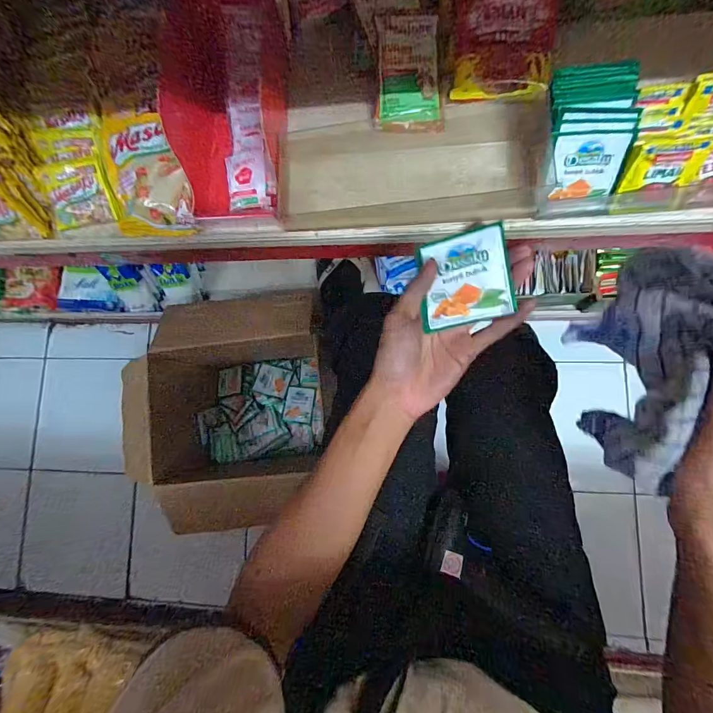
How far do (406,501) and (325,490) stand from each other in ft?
0.330

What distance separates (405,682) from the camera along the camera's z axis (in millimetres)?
318

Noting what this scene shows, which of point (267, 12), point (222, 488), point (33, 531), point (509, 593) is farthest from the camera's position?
point (33, 531)

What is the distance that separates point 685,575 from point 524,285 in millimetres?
579

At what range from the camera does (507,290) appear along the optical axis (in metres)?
0.302

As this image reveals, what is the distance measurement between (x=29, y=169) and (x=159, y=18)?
9.93 inches

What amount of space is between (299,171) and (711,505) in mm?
497

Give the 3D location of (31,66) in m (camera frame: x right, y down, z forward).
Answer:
(-0.406, -0.362, 0.458)

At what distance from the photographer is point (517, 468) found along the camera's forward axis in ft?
1.337

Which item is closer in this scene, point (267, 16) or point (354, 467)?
point (354, 467)

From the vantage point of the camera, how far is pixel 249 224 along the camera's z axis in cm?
47.6

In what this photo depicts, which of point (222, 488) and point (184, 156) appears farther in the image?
point (222, 488)

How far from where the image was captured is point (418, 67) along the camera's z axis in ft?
1.481

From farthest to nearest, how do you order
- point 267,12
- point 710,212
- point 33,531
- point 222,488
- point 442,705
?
point 33,531
point 222,488
point 267,12
point 710,212
point 442,705

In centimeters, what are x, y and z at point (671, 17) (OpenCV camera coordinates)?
(38.3, -41.2, 44.9)

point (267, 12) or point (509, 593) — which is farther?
point (267, 12)

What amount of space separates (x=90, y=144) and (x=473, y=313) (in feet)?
1.714

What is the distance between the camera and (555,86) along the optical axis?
14.78 inches

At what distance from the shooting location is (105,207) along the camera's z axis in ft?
1.574

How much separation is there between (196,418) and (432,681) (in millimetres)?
702

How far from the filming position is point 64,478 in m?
1.079

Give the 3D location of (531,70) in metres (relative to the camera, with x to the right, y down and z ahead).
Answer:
(0.211, -0.344, 0.444)

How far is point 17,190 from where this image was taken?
0.464 metres
